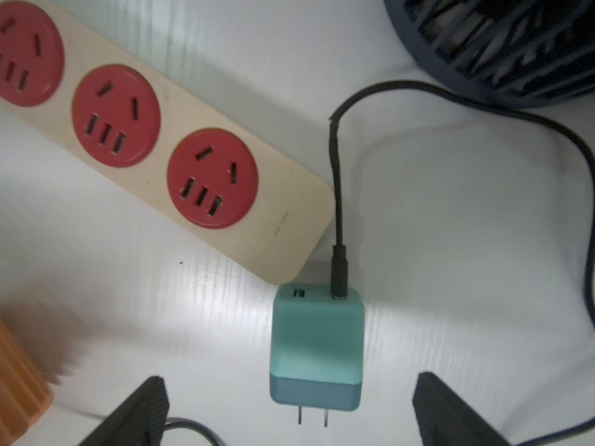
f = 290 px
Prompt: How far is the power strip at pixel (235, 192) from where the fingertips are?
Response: Looks like 0.071 m.

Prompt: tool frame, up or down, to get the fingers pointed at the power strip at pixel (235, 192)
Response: Move up.

